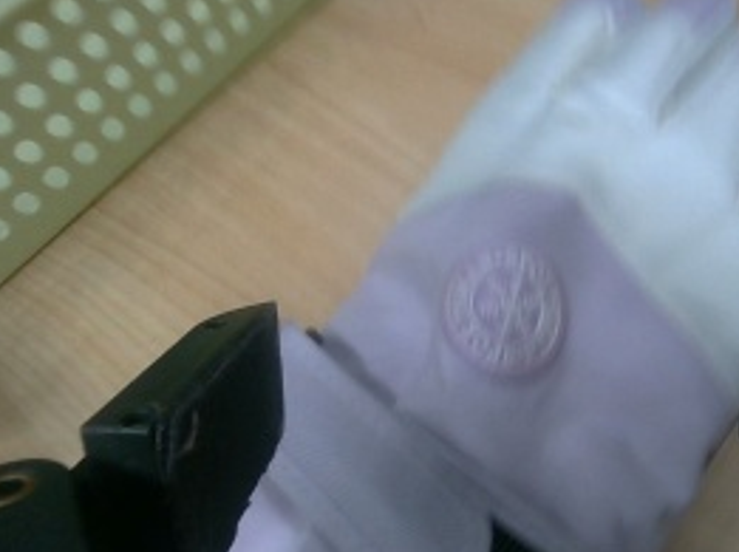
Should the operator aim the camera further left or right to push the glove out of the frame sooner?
left
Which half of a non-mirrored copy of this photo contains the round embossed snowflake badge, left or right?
right
